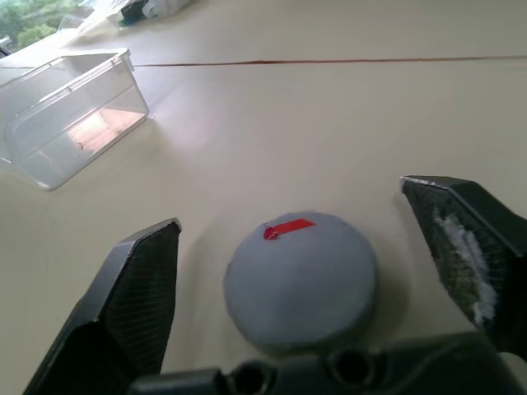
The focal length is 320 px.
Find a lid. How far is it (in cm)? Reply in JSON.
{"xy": [301, 278], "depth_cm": 8.5}
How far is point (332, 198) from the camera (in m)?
0.122
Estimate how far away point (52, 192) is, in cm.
20.0
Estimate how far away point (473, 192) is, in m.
0.071
